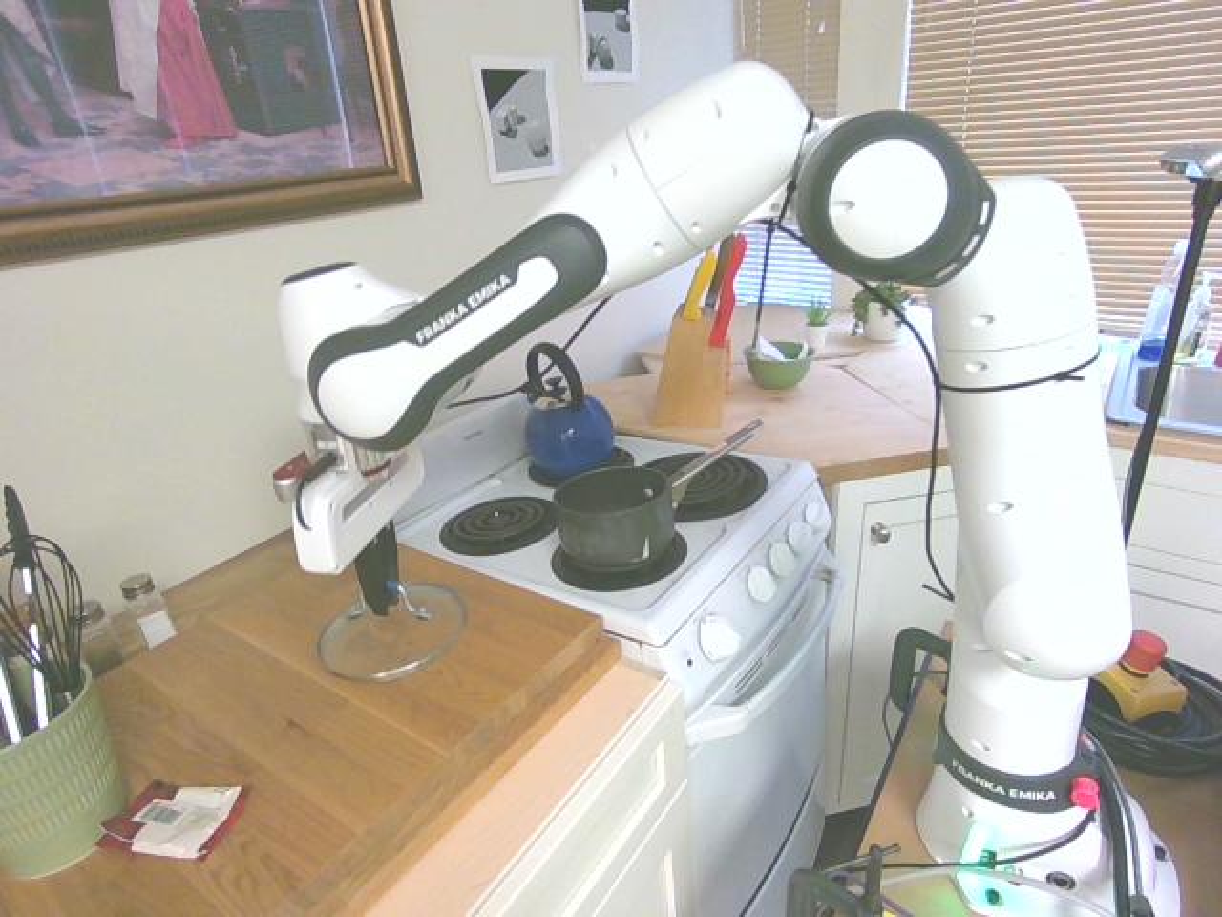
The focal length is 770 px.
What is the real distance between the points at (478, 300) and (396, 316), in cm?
12.1
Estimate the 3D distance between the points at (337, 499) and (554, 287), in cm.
29.0
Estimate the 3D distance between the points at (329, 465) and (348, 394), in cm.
14.2
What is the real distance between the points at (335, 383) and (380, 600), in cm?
30.3
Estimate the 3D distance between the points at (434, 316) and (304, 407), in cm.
21.1
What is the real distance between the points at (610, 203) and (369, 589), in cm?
46.9
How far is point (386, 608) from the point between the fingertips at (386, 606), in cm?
1.3
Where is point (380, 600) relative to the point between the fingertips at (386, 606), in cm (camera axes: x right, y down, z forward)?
-0.1, -0.9, -1.7
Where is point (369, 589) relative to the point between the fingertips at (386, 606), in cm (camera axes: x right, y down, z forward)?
-1.1, -2.2, -2.4
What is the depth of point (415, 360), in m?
0.57
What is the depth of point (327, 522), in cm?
67.0
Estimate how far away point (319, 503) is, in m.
0.67
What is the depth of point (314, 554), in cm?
67.9
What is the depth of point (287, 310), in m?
0.66
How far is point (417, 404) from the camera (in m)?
0.58
